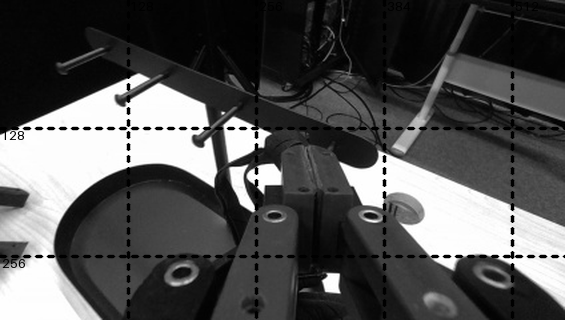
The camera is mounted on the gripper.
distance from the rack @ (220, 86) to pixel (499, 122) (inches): 76
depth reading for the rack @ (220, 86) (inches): 7
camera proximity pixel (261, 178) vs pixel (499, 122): pixel (261, 178)
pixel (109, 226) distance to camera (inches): 13
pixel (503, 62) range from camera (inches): 61
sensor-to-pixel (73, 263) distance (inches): 11
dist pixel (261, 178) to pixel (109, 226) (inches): 7
